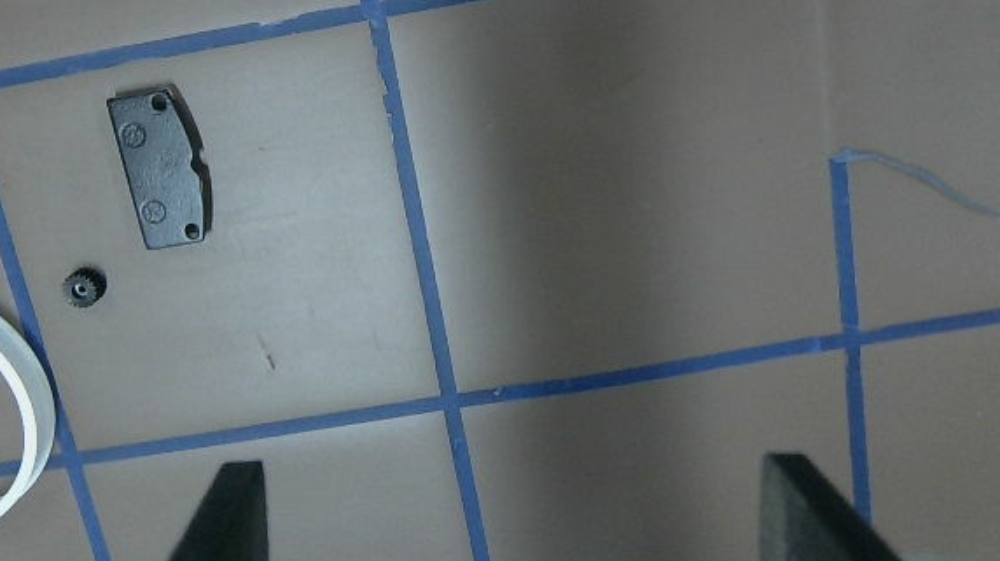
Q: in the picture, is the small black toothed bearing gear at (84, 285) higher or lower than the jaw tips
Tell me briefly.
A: The small black toothed bearing gear at (84, 285) is higher in the picture.
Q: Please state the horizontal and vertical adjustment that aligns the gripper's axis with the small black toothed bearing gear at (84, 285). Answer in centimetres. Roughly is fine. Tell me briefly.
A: Go 22 centimetres left and 4 centimetres down.
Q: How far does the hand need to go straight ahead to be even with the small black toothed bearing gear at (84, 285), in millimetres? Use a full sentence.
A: Along where the gripper points, the separation between its tips and the small black toothed bearing gear at (84, 285) is 304 millimetres.
